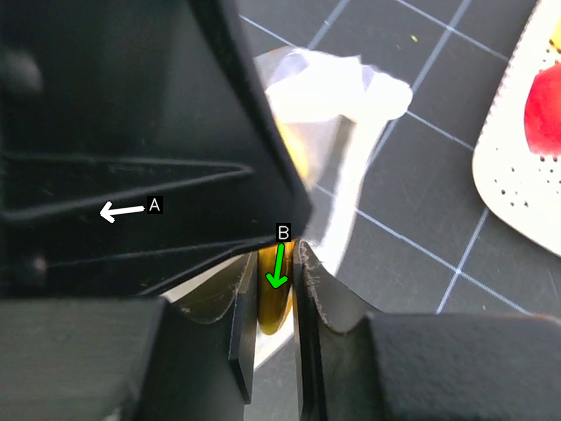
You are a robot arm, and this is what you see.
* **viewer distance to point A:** 6.0 cm
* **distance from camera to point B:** 12.2 cm
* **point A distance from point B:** 7.3 cm
